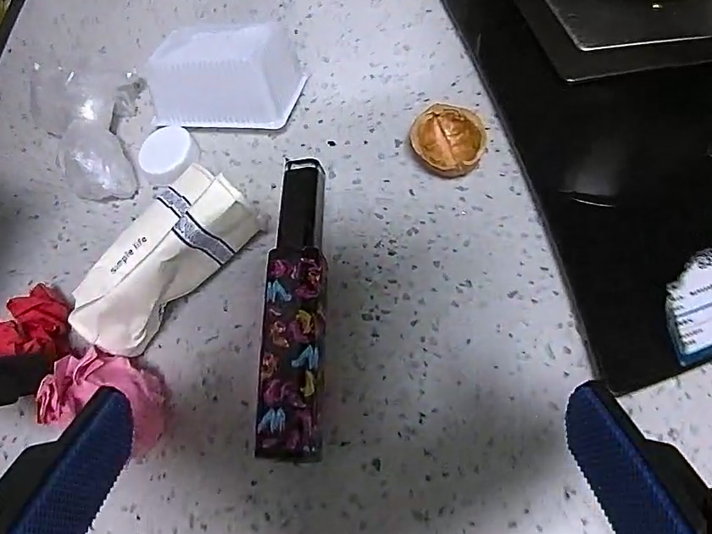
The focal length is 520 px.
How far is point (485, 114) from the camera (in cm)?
24.9
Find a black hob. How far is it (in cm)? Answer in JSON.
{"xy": [640, 83], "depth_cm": 23.4}
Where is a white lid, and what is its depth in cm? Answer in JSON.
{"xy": [169, 152], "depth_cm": 25.6}
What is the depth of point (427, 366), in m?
0.200
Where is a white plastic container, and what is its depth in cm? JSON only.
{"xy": [211, 75], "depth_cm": 24.0}
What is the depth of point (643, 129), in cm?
22.2
